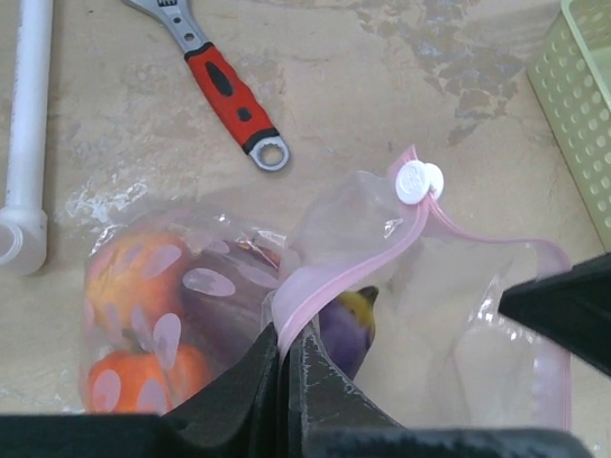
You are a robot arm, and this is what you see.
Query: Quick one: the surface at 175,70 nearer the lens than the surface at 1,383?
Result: Nope.
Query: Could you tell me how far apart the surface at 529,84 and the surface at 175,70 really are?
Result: 32.6 cm.
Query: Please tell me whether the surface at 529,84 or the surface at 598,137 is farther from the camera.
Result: The surface at 529,84.
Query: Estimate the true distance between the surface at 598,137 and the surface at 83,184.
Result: 41.8 cm.
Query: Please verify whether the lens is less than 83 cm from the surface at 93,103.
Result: Yep.
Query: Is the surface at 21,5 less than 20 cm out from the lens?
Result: Nope.
